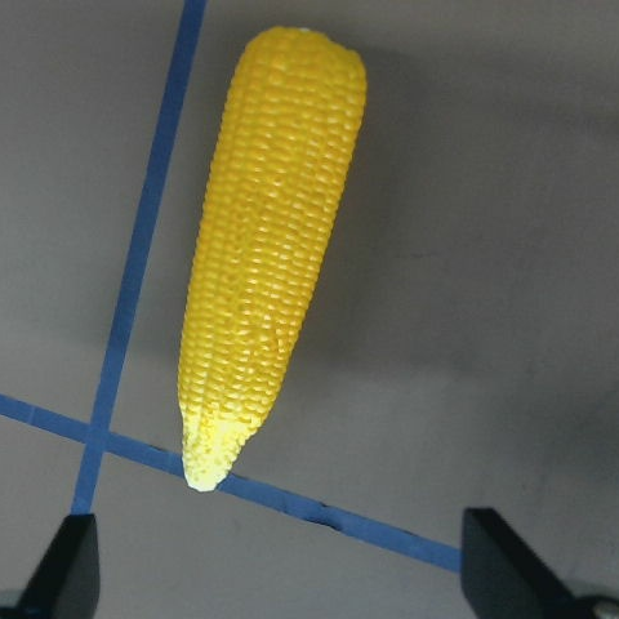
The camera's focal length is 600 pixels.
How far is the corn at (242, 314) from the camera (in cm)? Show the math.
Real span ≈ 18.0 cm
Edge pixels: (199, 489), (313, 32)
Apparent span = sqrt((313 - 199)^2 + (489 - 32)^2) = 471 px
Distance from the camera = focal length * real span / apparent span = 600 * 18.0 / 471 = 22.9 cm
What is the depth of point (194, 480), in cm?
24.3
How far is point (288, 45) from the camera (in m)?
0.210
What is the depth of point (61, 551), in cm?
12.6
